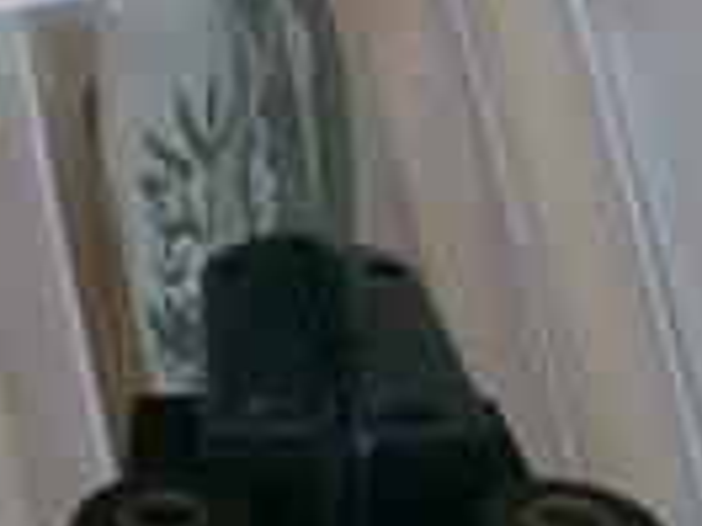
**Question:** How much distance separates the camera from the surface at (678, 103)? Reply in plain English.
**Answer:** Roughly 10.4 inches from the viewpoint.

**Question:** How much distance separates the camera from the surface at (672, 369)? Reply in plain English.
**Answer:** Roughly 10.9 inches from the viewpoint.

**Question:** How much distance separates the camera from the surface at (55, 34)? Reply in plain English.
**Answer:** Roughly 8.9 inches from the viewpoint.

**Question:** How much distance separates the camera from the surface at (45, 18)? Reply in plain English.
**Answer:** Roughly 8.6 inches from the viewpoint.

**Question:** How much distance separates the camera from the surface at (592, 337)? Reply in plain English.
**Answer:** Roughly 10.9 inches from the viewpoint.

